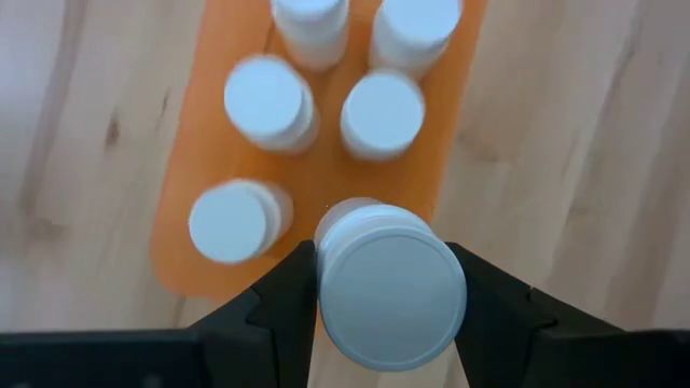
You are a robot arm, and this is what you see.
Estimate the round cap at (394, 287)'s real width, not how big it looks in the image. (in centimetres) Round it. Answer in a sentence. For the round cap at (394, 287), the width is 3 centimetres.
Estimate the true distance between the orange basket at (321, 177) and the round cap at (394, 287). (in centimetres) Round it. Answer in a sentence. The straight-line distance between the orange basket at (321, 177) and the round cap at (394, 287) is 16 centimetres.
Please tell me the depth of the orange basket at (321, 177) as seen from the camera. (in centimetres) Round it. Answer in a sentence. Seen from the camera, the orange basket at (321, 177) lies at a depth of 23 centimetres.
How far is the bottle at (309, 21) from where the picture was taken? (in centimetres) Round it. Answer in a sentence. The camera is separated from the bottle at (309, 21) by 17 centimetres.
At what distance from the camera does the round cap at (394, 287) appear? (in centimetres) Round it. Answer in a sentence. The z-distance from the camera to the round cap at (394, 287) is 8 centimetres.
